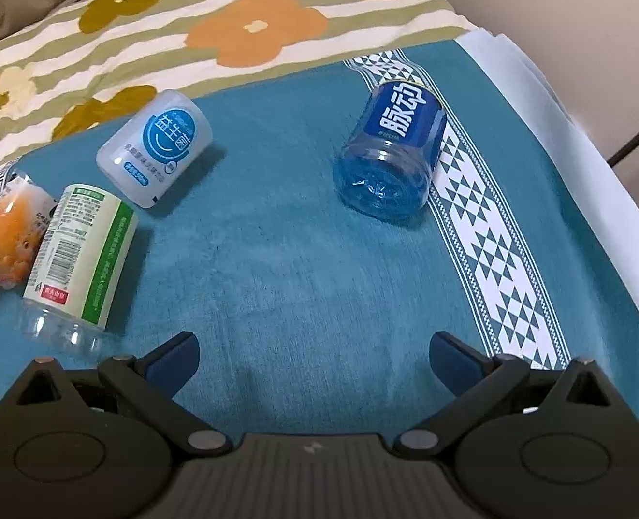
Give me the range from the camera to pixel (531, 0). (in cm)
=> 55.3 centimeters
Work out how far pixel (414, 275) is from the camera's viewpoint. (in cm)
=> 24.1 centimeters
Which of pixel (497, 92) and pixel (137, 382) is at the greater distance from the camera?
=> pixel (497, 92)
What's the depth of pixel (323, 119) in this frame (cm)?
=> 29.1 centimeters
What distance is pixel (580, 188) from the camera at (cm)?
=> 23.2 centimeters
What's the distance to pixel (213, 388) from the camera position (cm)?
=> 21.0 centimeters
